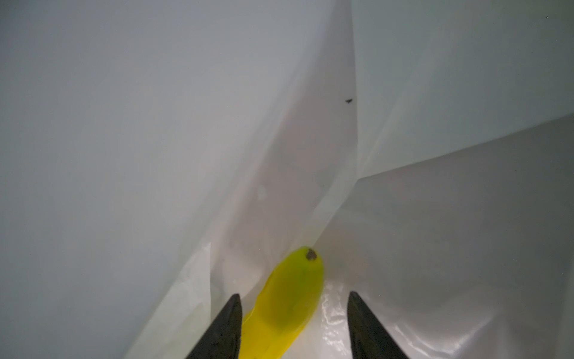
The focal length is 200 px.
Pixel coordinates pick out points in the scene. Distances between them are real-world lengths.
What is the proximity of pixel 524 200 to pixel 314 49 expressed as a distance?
0.122m

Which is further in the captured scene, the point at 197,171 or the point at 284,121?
the point at 197,171

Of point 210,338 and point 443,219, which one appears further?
point 443,219

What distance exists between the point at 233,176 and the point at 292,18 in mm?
108

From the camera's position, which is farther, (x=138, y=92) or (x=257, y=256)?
(x=138, y=92)

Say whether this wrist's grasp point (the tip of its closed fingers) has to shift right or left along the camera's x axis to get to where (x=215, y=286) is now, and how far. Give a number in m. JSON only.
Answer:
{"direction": "left", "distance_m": 0.066}

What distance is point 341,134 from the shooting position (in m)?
0.117

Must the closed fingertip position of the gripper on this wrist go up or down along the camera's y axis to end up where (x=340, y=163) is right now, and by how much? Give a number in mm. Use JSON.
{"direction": "up", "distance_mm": 63}

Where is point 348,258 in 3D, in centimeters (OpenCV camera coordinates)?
(3.4, 4.0, 12.0)

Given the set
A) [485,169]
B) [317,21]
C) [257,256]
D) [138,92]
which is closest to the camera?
[485,169]

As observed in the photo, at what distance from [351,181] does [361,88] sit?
1.90 inches

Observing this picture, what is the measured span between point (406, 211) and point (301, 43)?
11.0 centimetres

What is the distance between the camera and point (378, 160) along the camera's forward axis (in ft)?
0.358

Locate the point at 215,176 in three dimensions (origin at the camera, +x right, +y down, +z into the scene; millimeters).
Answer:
(-64, -8, 169)

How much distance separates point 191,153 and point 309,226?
0.125m

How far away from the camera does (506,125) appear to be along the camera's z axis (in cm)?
8.4

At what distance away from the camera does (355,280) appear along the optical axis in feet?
0.390

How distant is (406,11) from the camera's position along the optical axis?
98mm

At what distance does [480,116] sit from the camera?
0.088 m

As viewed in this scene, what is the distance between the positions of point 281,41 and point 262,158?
0.072m

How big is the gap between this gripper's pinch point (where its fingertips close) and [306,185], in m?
0.063

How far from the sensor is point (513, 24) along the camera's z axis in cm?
8.2

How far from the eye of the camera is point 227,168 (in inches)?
6.38

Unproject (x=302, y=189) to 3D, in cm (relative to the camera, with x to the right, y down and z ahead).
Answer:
(0.7, 0.2, 13.2)

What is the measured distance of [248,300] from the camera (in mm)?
159

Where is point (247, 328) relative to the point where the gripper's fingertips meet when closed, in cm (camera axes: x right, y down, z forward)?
(-2.5, 2.7, 2.4)

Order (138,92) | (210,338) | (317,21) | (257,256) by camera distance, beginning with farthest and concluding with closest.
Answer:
(138,92) → (257,256) → (317,21) → (210,338)
